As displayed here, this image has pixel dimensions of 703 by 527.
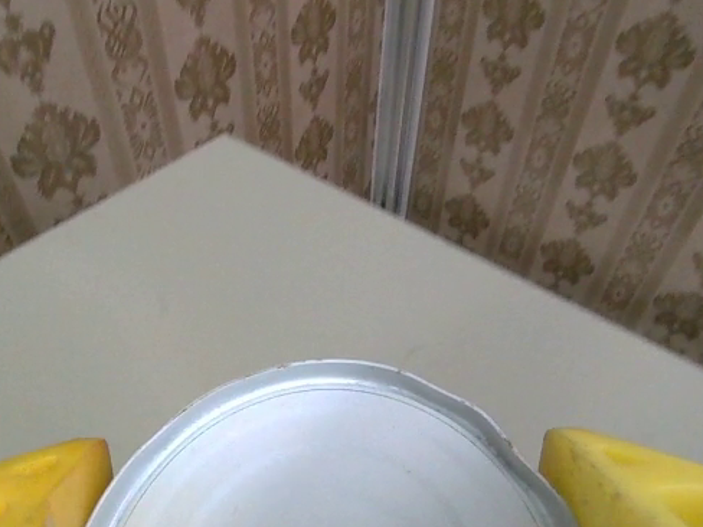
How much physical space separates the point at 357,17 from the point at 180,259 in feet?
1.521

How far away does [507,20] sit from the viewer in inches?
23.56

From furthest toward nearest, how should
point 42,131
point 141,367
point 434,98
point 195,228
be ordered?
1. point 434,98
2. point 42,131
3. point 195,228
4. point 141,367

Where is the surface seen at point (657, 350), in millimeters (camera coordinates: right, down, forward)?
(109, 31, 205)

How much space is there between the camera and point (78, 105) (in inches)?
14.97

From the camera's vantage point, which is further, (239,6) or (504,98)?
(504,98)

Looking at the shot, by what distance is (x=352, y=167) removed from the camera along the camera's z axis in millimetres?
738

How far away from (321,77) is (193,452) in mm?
556

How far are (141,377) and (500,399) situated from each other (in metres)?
0.120

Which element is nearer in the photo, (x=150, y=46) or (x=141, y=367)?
(x=141, y=367)

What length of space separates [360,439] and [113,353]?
0.131 meters

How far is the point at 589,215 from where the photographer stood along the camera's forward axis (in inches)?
26.27

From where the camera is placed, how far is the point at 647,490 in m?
0.072

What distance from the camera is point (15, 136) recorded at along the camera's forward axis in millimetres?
353

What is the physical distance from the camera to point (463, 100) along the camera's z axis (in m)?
0.684

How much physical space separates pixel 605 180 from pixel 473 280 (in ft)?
1.566

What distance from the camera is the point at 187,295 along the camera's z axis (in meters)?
0.213

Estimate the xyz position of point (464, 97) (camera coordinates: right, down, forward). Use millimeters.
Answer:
(135, -200, 680)

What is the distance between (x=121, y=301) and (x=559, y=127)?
55.2 cm

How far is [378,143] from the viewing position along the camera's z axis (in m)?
0.756

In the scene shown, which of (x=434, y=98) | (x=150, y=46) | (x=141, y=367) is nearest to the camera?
(x=141, y=367)

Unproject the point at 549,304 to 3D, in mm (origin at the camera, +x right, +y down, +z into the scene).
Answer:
(75, 16, 219)

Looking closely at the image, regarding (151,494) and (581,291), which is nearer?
(151,494)
